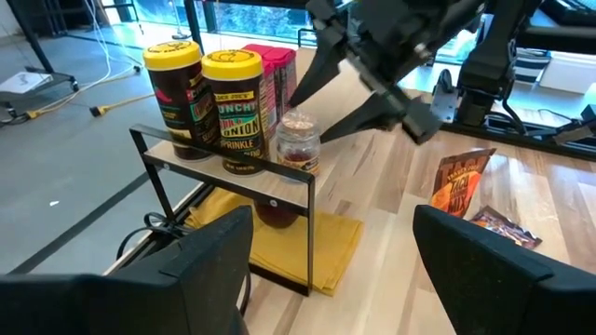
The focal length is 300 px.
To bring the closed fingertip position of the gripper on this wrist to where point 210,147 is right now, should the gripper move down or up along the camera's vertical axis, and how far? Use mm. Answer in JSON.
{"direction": "up", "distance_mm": 41}

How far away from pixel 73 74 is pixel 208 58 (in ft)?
11.050

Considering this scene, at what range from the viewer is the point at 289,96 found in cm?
35.2

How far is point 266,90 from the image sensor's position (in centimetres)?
30.5

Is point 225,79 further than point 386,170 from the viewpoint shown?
No

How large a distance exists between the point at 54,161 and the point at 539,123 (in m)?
2.343

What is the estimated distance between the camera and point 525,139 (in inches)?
22.98

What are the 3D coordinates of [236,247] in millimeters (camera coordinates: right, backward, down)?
(-19, -87, 22)

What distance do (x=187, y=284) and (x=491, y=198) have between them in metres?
0.535

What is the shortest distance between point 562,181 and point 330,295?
45.9 centimetres

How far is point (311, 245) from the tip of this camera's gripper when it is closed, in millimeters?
198

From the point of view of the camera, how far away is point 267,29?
3326mm

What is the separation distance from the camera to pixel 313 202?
10.42 inches

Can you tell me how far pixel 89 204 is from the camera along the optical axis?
1.540 metres

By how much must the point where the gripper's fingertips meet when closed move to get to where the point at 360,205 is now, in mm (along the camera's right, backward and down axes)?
(83, -360, 34)

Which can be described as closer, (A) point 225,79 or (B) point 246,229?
(B) point 246,229

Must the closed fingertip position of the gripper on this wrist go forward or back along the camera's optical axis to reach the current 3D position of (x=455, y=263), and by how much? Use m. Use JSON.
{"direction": "back", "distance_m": 0.029}

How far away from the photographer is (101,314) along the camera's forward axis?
0.039 metres

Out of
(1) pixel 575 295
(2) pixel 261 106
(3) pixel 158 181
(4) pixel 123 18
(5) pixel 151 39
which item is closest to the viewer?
(1) pixel 575 295

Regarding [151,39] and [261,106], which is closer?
[261,106]

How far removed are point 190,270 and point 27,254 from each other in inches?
68.65

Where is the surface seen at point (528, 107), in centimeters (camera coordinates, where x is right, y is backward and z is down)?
(53.2, -69.8, -14.9)

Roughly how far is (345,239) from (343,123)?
180 mm

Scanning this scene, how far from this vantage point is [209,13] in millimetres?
3266

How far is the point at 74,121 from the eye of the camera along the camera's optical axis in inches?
85.99

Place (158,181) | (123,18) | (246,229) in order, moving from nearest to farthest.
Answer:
(246,229), (158,181), (123,18)

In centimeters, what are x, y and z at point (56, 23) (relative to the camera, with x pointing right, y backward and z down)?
(-284.8, -347.0, -171.6)
